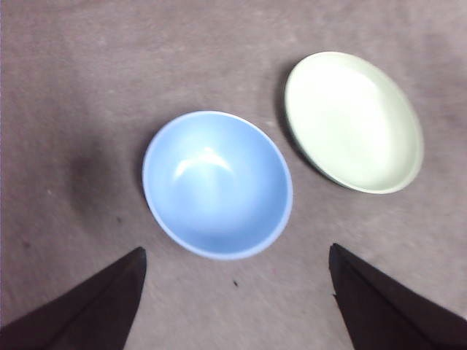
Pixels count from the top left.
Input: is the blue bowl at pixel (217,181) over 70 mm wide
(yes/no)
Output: yes
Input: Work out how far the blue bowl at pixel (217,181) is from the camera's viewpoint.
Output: ~34.3 cm
